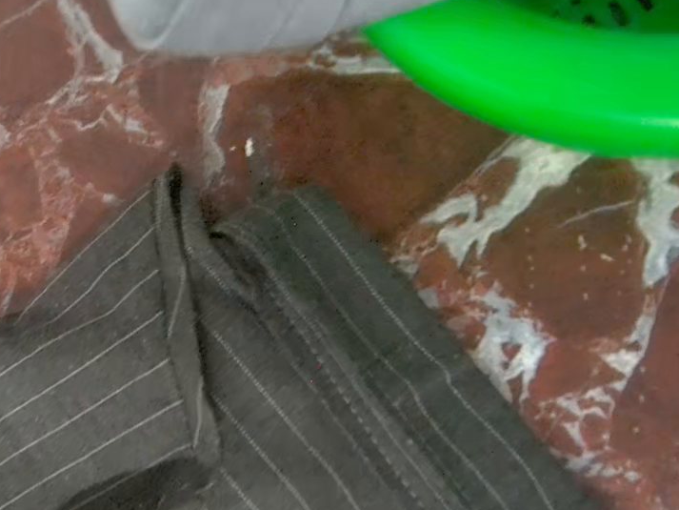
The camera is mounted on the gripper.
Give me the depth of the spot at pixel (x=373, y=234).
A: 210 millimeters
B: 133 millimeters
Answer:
A
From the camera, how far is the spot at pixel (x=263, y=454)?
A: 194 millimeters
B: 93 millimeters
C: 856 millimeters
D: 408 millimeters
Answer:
A
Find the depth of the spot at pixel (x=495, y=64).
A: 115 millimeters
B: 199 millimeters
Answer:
A
